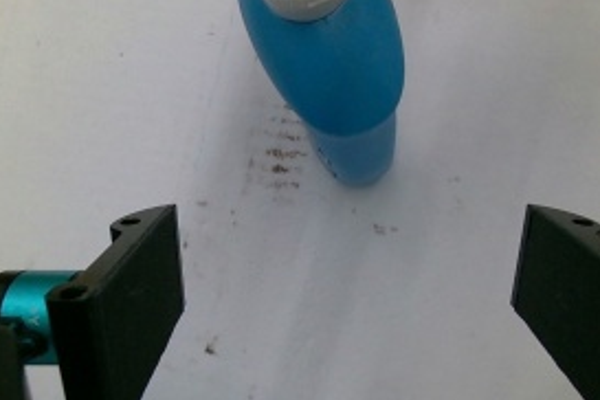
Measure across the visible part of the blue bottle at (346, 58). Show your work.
True span ≈ 4.8 cm
Endpoints: (274, 83), (401, 40)
Span in pixels = √((401 - 274)² + (83 - 40)²) = 134 px
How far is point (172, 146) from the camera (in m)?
0.347
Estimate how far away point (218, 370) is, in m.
0.331
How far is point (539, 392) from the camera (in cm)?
30.0
